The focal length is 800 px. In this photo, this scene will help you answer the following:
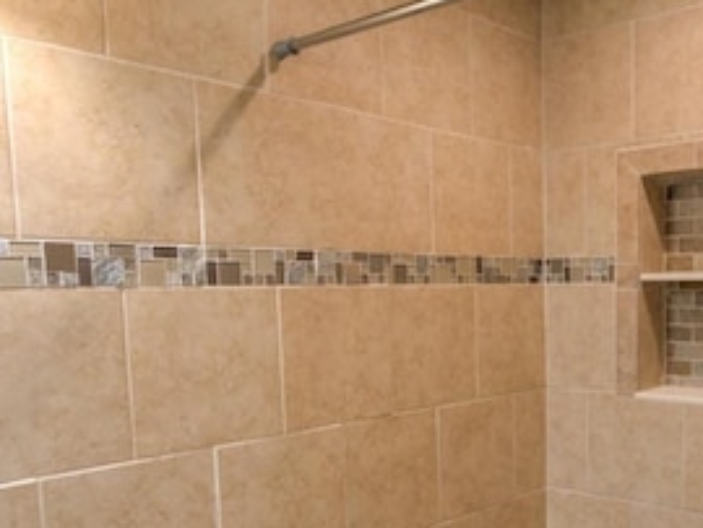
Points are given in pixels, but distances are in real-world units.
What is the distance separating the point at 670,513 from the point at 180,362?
1.38 meters

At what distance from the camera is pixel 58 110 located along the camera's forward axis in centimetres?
156

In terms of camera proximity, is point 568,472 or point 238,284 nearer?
point 238,284

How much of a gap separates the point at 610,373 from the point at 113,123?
144 centimetres

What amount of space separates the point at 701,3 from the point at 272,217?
1258 millimetres

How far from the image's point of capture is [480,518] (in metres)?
2.19

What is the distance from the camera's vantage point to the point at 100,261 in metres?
1.59

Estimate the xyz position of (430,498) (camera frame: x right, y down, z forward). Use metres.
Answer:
(0.21, 0.62, 2.07)

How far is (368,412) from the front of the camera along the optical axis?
76.6 inches

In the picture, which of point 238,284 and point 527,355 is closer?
point 238,284

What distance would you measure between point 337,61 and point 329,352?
67 cm

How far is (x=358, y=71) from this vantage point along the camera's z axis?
2004 mm

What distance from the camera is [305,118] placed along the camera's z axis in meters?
1.89

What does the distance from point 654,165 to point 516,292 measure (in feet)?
1.77

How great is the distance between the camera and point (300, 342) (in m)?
1.84

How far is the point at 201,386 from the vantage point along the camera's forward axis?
168 centimetres

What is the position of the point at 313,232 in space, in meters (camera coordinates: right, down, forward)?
(-0.07, -0.06, 1.88)

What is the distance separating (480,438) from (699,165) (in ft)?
3.18

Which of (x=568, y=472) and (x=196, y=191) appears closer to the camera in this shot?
(x=196, y=191)

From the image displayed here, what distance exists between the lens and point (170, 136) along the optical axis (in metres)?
1.69

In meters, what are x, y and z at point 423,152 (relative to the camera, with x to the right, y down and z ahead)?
(0.20, -0.28, 2.13)
